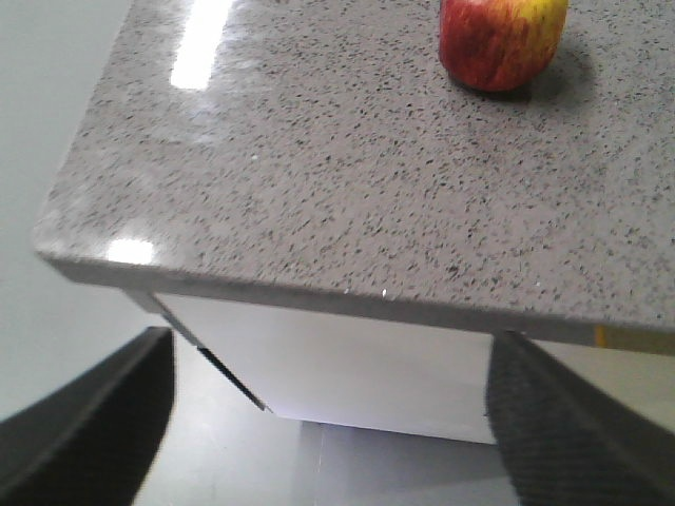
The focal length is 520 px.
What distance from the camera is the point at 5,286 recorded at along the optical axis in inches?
45.96

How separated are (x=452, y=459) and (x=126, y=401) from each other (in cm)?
99.2

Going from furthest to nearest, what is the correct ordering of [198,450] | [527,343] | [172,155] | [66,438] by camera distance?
[198,450] → [172,155] → [527,343] → [66,438]

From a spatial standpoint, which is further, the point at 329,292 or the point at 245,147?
the point at 245,147

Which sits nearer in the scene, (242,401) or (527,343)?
(527,343)

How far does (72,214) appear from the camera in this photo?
0.864 feet

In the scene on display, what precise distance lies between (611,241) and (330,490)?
2.792 ft

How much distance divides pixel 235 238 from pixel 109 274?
0.228 feet

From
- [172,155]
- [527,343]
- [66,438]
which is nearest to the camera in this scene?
[66,438]

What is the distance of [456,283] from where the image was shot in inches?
9.74

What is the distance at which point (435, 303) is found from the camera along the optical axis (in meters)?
0.246

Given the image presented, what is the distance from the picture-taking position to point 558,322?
0.246m

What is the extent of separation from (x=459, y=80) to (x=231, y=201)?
14.8cm

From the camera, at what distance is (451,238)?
25.7cm

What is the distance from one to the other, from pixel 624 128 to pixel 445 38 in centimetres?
11.0

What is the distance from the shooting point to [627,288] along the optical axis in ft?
0.805

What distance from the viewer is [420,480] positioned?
95.6 cm

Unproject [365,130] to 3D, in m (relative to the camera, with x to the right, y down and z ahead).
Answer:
(0.015, -0.058, 0.287)

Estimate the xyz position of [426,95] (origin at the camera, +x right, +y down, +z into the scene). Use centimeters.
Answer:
(5.0, -7.9, 29.6)

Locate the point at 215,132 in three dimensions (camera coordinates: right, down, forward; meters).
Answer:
(-0.067, -0.056, 0.285)

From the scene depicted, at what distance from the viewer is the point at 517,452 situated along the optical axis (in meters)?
0.098

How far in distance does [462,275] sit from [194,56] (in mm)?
201

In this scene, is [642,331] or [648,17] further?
[648,17]
